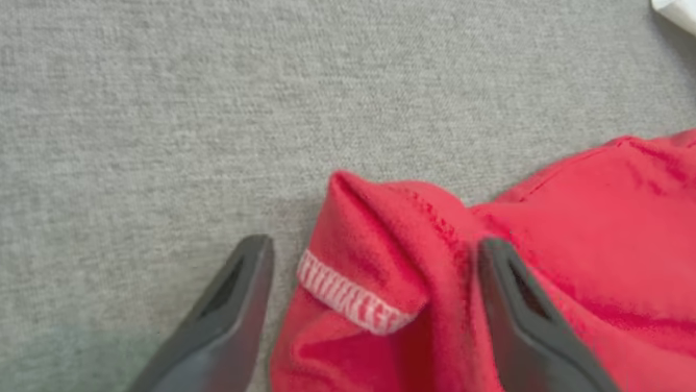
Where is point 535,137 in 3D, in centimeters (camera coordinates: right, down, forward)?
(6.1, -1.9, 16.4)

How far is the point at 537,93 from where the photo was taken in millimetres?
172

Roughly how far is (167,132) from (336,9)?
0.206 feet

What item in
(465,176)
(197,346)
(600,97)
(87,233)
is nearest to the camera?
(197,346)

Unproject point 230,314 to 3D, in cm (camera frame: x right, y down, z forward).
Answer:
(-1.9, 1.9, 8.1)

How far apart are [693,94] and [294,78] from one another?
0.647 ft

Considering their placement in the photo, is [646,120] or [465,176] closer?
[465,176]

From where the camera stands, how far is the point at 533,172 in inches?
6.23

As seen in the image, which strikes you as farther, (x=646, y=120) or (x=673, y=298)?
(x=646, y=120)

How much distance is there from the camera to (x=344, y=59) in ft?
0.46

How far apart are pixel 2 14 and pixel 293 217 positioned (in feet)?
0.24

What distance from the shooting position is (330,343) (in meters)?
0.10

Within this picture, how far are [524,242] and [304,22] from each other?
0.09 metres

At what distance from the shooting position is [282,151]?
0.12 meters

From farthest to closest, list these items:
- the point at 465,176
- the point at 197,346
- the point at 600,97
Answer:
the point at 600,97, the point at 465,176, the point at 197,346

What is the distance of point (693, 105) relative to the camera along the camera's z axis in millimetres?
222

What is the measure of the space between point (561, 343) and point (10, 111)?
10.7 centimetres

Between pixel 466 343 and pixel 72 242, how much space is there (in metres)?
0.08

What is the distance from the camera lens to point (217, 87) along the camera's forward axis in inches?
4.72

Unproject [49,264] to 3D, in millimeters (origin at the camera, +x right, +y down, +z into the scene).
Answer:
(-54, 12, 92)

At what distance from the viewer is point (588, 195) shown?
0.16 meters

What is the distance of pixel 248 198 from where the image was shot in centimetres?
11.4
